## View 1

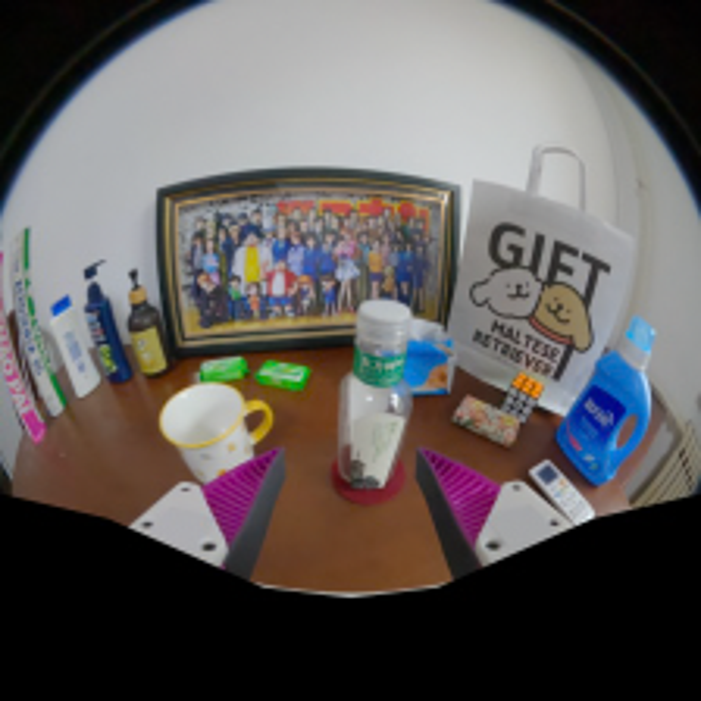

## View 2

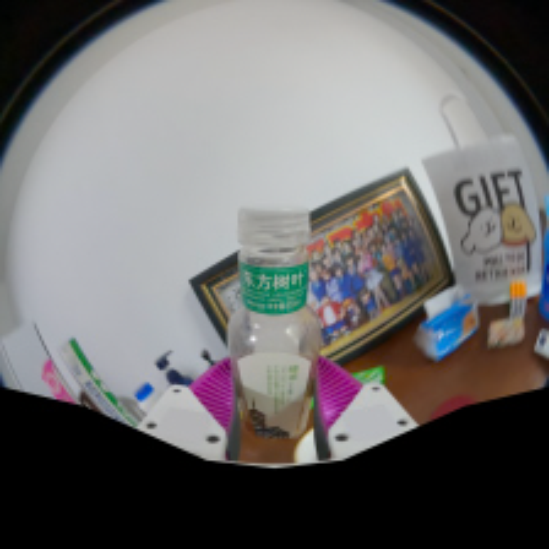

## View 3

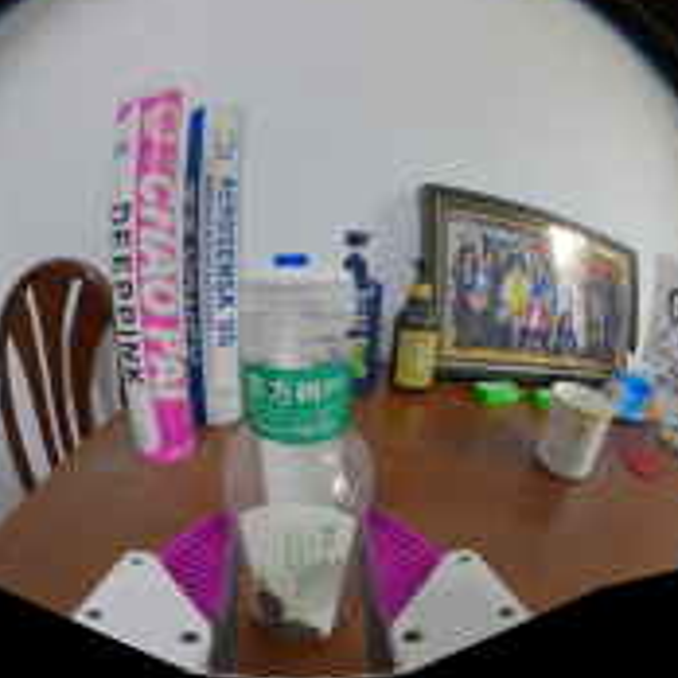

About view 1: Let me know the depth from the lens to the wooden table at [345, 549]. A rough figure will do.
217 millimeters
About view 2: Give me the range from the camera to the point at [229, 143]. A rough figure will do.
455 millimeters
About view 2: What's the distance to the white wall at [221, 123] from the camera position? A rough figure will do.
443 millimeters
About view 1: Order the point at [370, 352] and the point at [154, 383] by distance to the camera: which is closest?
the point at [370, 352]
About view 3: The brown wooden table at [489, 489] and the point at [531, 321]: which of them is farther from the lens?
the point at [531, 321]
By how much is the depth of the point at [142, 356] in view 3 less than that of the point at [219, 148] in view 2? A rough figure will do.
188 millimeters
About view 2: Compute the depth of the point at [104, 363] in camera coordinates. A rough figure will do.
557 millimeters
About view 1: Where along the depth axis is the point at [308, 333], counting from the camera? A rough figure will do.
520 millimeters
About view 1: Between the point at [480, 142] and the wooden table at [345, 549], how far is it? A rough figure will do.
808 millimeters
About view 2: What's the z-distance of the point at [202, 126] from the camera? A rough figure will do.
442 millimeters
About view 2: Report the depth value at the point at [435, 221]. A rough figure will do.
416 millimeters
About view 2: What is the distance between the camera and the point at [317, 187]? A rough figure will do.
481 millimeters
